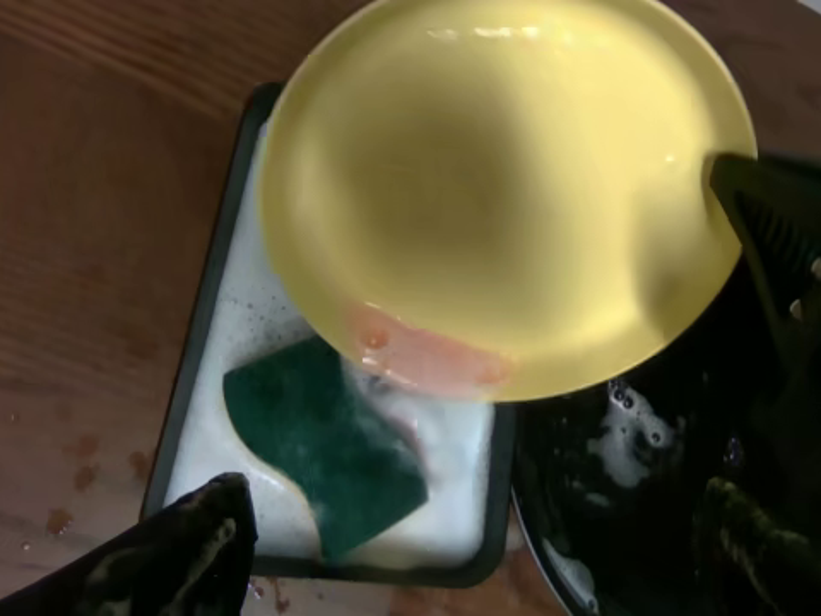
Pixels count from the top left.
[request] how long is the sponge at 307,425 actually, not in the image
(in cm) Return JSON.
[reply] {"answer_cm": 11}
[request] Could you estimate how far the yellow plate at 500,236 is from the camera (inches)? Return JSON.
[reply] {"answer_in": 9}
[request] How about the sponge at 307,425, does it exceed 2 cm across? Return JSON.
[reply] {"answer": true}
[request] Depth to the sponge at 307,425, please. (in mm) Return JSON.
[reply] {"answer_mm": 301}
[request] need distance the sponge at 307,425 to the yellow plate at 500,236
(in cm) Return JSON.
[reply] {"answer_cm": 15}
